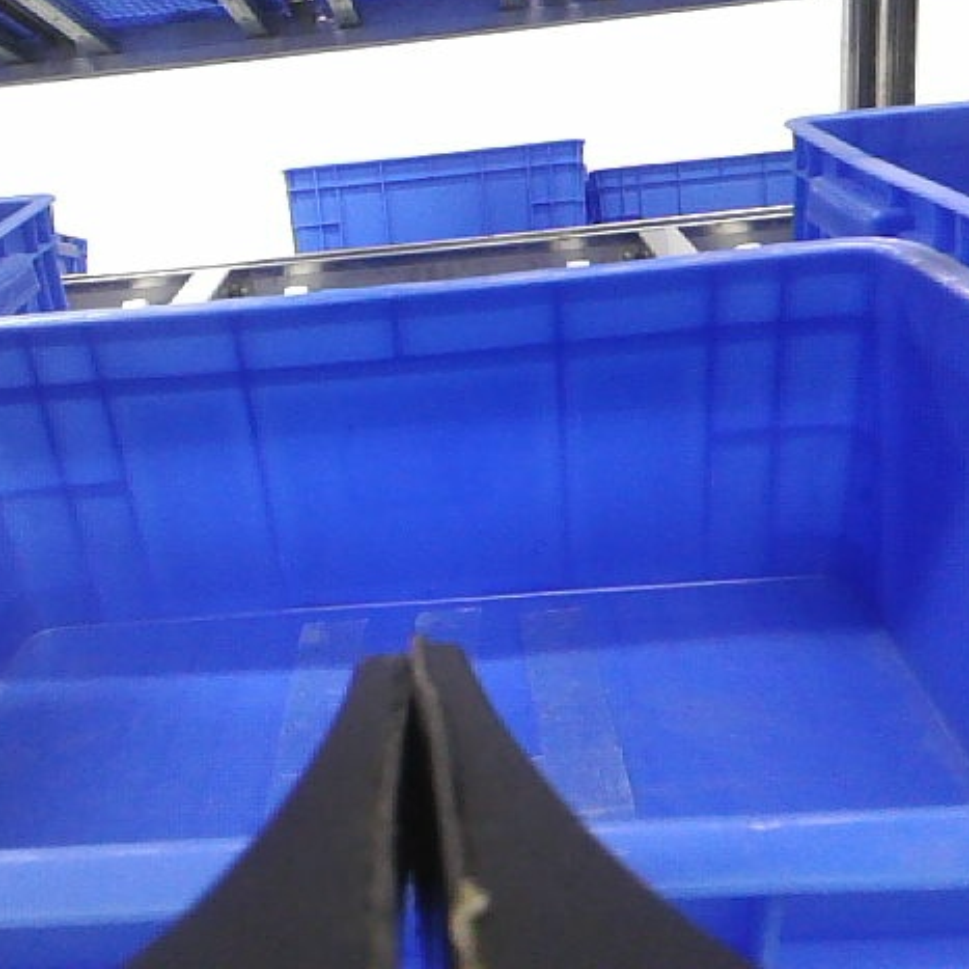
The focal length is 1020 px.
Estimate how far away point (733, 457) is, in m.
0.460
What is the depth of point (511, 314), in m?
0.434
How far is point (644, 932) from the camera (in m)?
0.064
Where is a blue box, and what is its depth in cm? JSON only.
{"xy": [723, 507], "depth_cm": 47.0}
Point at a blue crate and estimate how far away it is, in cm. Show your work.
Location: (515, 189)
Endpoints: (291, 211), (584, 181)
Span in pixels = sqrt((584 - 291)^2 + (211 - 181)^2) = 295 px
Actual span: about 42.8 cm
Distance from the camera = focal length * actual span / span in pixels = 1020 * 42.8 / 295 = 148.0 cm
